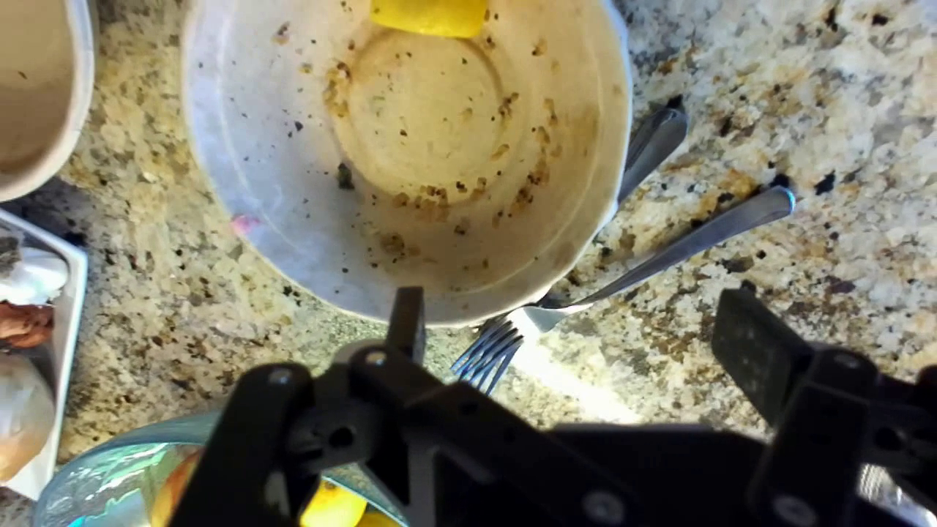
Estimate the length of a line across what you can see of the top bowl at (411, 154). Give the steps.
Real size ≈ 19.6 cm
Edges: (199, 162), (623, 162)
Size in pixels = 623 - 199 = 424 px
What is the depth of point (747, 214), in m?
0.29
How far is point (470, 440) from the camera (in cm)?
8.4
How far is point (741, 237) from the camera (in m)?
0.29
